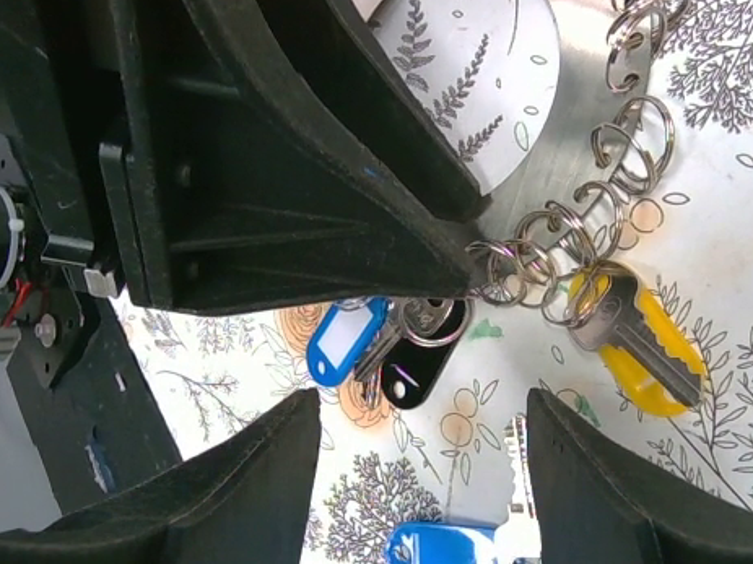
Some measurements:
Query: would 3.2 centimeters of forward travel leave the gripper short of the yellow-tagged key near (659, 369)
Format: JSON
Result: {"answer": false}
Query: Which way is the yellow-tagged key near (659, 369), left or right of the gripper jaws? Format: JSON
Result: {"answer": "right"}
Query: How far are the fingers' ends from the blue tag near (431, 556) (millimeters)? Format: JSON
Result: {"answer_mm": 86}
